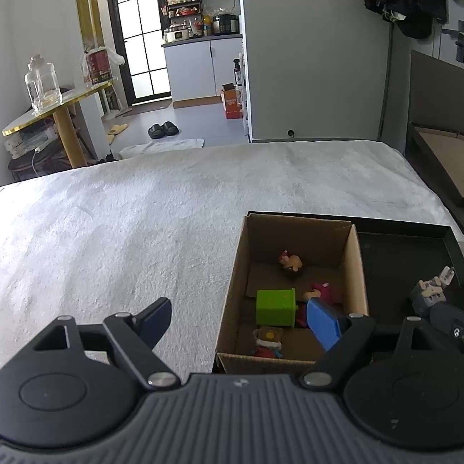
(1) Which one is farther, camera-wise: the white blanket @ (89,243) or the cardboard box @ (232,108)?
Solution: Looks like the cardboard box.
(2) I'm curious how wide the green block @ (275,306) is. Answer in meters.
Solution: Looks like 0.049m.
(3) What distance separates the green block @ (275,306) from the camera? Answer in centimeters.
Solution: It's about 30.3cm away.
